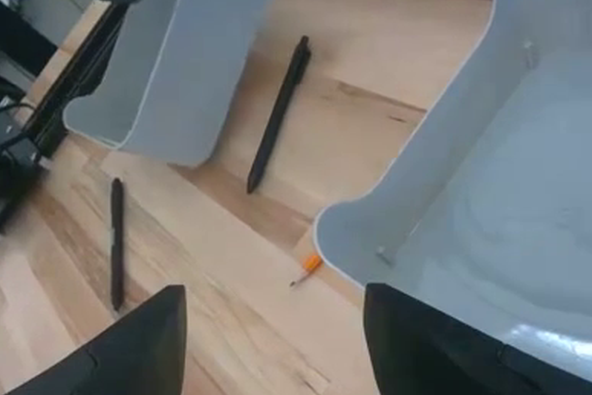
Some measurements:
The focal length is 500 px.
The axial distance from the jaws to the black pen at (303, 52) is 13.2 in.
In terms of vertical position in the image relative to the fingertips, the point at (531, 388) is further down.
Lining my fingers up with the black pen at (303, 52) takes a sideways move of 2.0 in to the right.
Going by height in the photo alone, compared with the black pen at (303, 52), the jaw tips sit lower.
